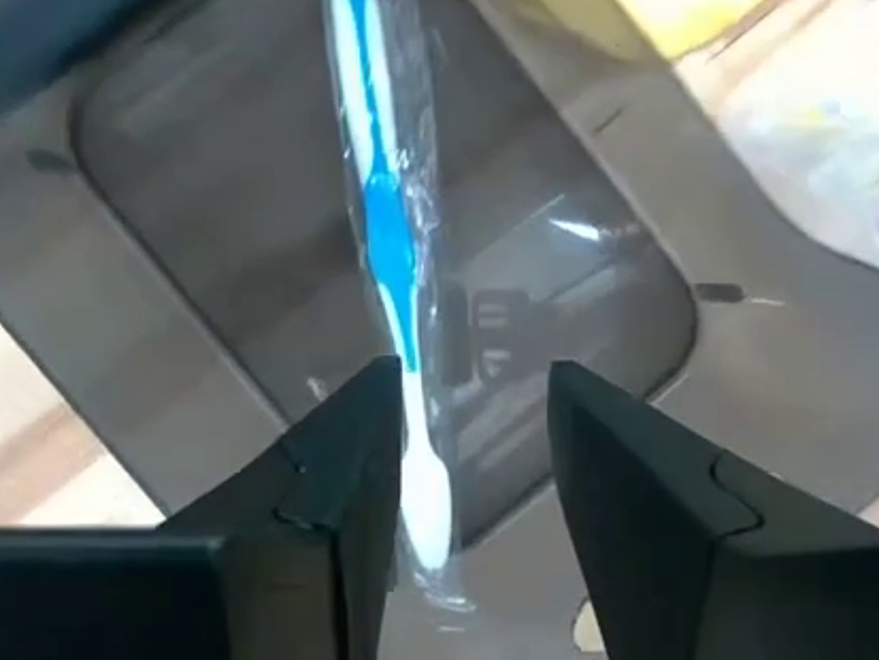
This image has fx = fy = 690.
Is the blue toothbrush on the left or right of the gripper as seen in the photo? Left
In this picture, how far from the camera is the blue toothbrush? ~7.3 inches
